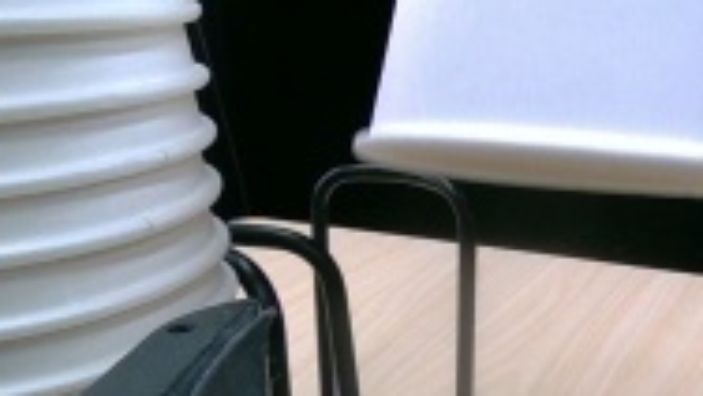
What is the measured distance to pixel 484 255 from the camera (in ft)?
1.978

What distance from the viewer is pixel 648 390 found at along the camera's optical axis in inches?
15.21

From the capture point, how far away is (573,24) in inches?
5.08

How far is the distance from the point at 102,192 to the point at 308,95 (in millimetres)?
1404

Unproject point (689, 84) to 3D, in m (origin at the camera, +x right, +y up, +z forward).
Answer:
(0.053, 0.018, 0.123)

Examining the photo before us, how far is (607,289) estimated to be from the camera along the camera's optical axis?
52.1 centimetres

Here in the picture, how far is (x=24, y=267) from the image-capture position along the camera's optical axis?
15.3 centimetres

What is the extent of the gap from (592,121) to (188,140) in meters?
0.084

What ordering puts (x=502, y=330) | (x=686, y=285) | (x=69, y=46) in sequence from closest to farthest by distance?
(x=69, y=46) → (x=502, y=330) → (x=686, y=285)

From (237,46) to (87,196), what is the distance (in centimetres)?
151.2

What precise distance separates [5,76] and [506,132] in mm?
82

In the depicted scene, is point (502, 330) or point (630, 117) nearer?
point (630, 117)

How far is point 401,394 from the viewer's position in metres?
0.412

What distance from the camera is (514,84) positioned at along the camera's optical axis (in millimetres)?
130

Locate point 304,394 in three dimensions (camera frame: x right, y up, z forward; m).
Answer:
(-0.023, -0.101, 0.421)

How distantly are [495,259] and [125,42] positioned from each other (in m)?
0.466

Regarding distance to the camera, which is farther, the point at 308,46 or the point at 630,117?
the point at 308,46

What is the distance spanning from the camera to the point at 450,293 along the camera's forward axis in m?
0.544

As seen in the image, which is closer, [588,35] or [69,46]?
[588,35]

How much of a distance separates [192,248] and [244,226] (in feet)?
0.204

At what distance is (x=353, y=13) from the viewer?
1.456 m

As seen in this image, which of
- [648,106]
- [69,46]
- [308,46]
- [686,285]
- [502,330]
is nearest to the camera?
[648,106]

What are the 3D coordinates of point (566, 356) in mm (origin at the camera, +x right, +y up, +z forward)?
(118, -87, 432)
